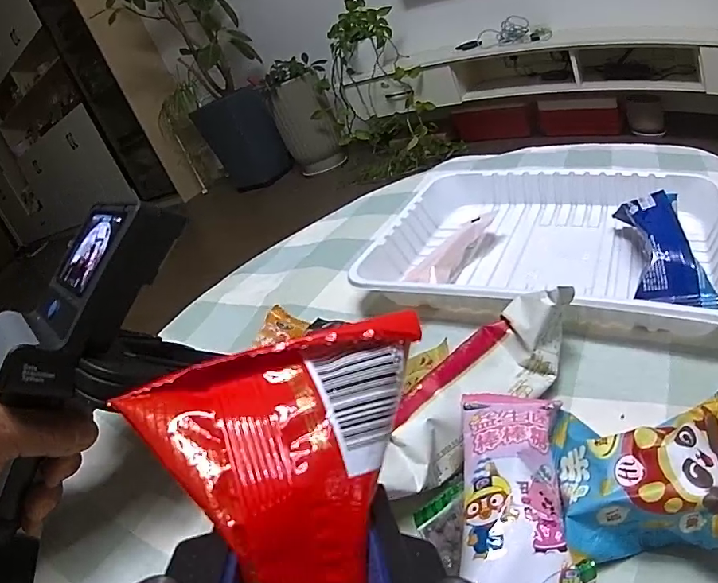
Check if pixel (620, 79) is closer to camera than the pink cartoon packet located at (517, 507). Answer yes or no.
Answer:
No
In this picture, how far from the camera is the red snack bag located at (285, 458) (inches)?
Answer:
3.9
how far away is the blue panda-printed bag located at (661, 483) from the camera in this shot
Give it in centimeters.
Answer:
14.0
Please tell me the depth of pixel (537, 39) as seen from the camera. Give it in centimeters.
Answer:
163.3
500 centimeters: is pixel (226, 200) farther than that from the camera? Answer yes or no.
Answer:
No
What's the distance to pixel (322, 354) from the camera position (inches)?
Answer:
4.6
